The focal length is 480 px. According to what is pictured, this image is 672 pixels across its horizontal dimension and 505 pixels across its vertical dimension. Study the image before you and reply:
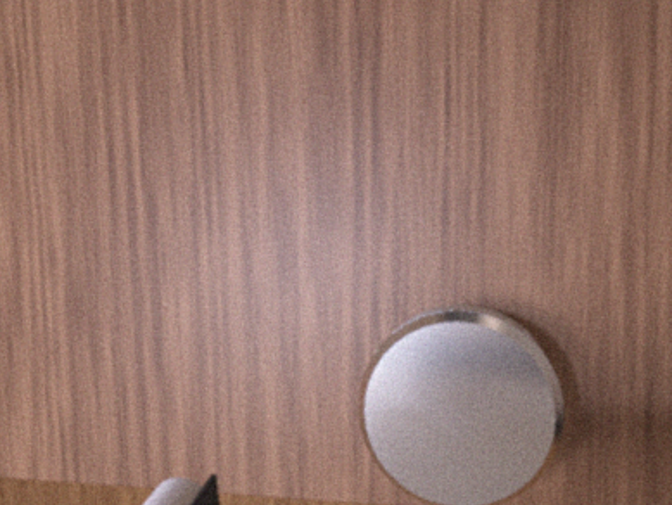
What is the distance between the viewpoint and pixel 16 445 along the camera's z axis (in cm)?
29.1

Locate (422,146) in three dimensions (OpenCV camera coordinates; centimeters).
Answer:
(4.1, -4.8, 22.2)

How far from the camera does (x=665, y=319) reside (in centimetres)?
18.8

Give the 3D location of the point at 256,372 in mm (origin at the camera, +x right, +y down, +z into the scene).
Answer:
(-39, 62, 247)

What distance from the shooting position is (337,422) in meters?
0.233

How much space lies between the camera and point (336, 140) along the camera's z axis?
0.769 ft

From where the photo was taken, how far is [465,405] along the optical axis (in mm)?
180

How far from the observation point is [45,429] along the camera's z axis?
0.934ft

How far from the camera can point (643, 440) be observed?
18.9 cm

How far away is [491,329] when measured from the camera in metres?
0.178

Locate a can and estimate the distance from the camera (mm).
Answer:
[462,409], 181 mm
